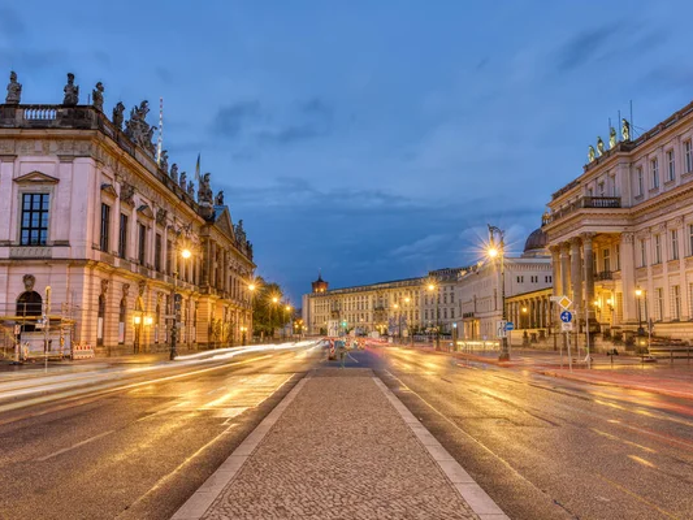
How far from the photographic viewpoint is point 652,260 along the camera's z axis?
171 feet

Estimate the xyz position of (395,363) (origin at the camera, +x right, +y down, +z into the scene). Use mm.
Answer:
(2998, 6272, 37723)

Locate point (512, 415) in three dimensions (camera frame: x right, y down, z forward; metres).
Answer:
(3.52, 3.29, 13.12)

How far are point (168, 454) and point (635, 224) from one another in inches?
2144

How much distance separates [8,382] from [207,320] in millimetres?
52883

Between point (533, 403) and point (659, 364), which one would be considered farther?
point (659, 364)

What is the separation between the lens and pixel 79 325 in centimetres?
4001

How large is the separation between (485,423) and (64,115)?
38.4m

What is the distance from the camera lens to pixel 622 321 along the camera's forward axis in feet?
182

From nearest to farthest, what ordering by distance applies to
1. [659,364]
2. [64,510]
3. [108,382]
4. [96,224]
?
[64,510], [108,382], [659,364], [96,224]

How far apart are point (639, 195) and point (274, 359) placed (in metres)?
35.2

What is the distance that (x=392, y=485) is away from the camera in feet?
21.4

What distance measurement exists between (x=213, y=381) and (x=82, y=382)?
4641 millimetres

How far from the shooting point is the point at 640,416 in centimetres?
1342

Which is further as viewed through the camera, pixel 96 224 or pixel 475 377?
pixel 96 224

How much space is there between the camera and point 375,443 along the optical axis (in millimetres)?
9082

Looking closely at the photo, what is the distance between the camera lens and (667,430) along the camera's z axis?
11.4 metres

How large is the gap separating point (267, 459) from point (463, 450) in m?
2.84

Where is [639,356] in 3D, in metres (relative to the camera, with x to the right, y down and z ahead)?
(19.99, 6.62, 42.34)

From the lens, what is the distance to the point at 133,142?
50259mm

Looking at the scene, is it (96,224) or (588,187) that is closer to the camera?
(96,224)

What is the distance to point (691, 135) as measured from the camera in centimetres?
4620

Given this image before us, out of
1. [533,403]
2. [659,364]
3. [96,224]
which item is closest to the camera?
[533,403]
